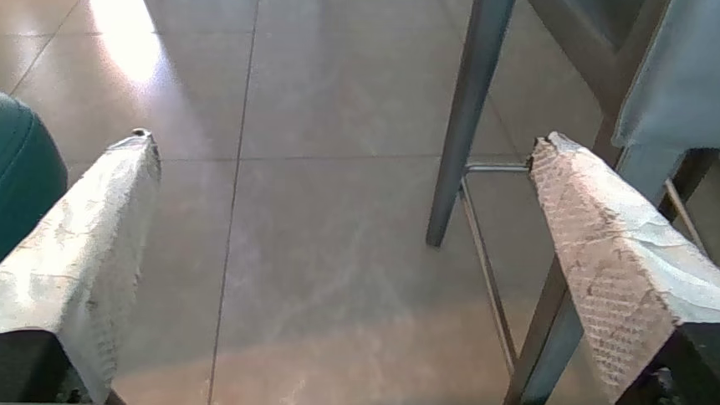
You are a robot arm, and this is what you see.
Measure the straight-line distance from the surface at (524,187) to the grey stool located at (700,38). Measure in inches. Answer in a sentence.

Measured point to point, the surface at (524,187) and the grey stool located at (700,38) are 33.0 inches apart.

Where along the depth axis is the surface at (257,250), counting from the camera? Measure in inches. Answer in a sentence.

In this image, the depth of the surface at (257,250) is roughly 37.6 inches.

Give me the depth of the grey stool located at (700,38). Measure in inches. Answer in a sentence.

The grey stool located at (700,38) has a depth from the camera of 12.3 inches.

What depth would a depth sensor at the camera report for the surface at (179,274)? Measure in inches. Answer in a sentence.

From the lens, the surface at (179,274) is about 35.6 inches away.

What's the distance to the surface at (252,171) from the camera position? Measure in inches. Answer in a sentence.

Measured from the camera, the surface at (252,171) is 43.5 inches away.

The surface at (708,216): less than 96 inches from camera? (Y/N)

Y

